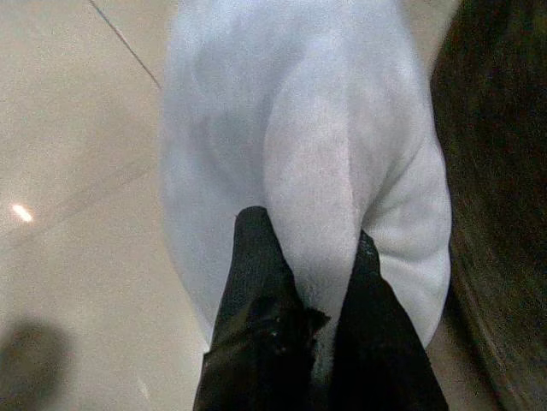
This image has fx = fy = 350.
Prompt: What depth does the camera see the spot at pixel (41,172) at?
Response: around 21.1in

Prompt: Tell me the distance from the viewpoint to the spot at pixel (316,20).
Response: around 3.5in

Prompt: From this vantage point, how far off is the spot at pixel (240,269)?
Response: around 2.6in

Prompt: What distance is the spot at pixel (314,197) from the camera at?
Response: around 2.5in

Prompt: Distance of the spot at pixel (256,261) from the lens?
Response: around 2.5in

